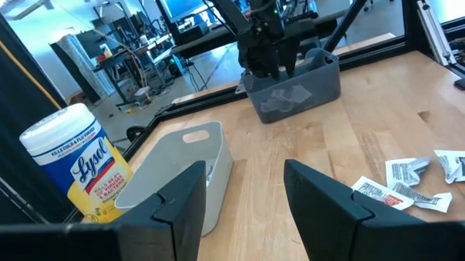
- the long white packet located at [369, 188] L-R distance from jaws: right 0.17 m
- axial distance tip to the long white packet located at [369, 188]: 0.16 m
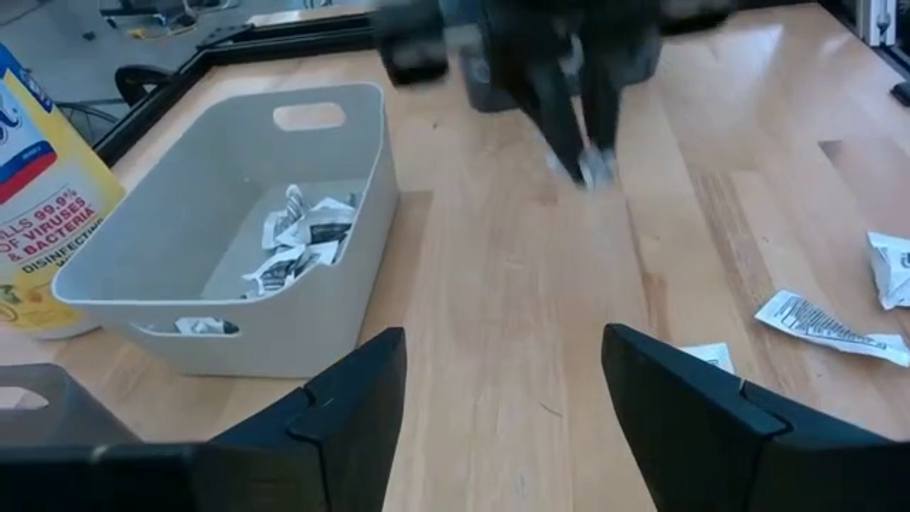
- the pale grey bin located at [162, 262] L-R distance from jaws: left 0.20 m
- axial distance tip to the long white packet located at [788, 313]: 0.12 m
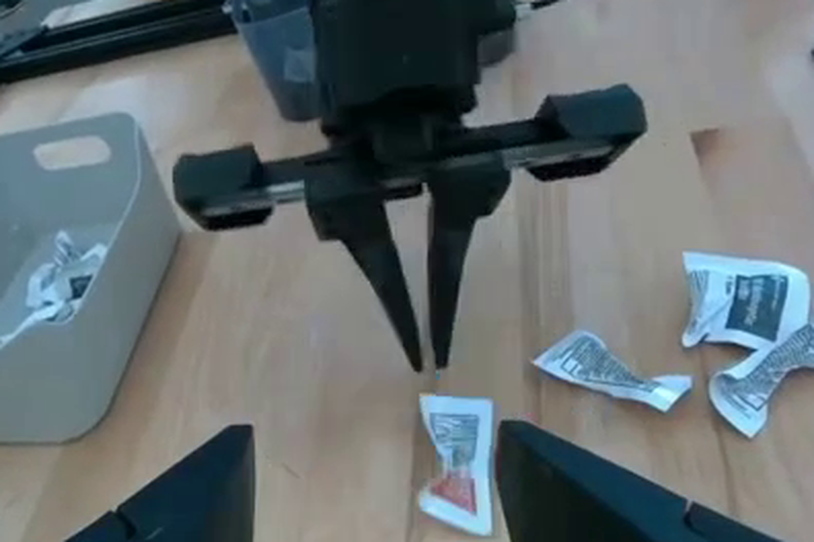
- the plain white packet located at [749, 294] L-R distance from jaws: right 0.18 m
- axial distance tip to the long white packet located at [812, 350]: 0.15 m
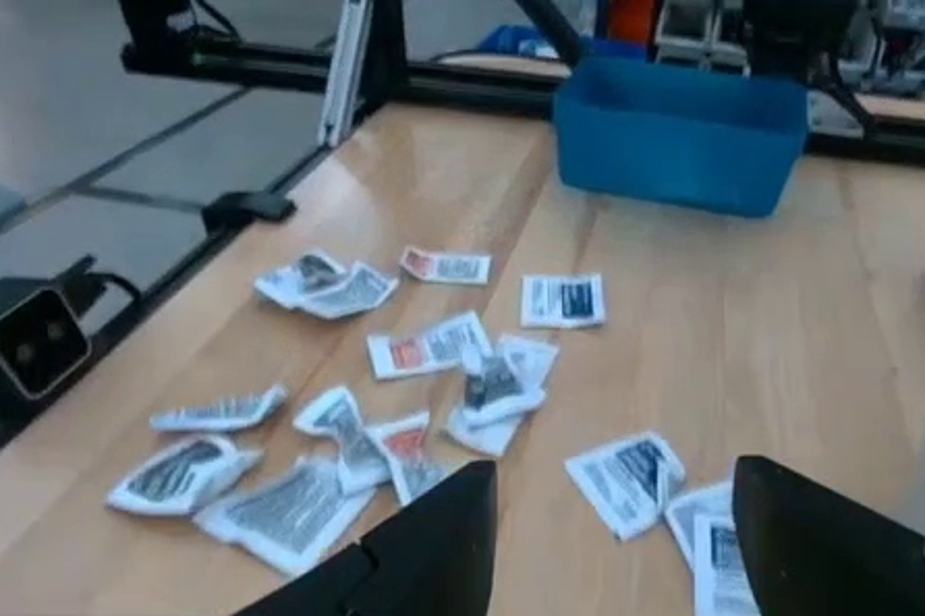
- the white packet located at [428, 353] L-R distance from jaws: left 0.08 m
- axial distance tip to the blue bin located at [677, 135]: 0.40 m
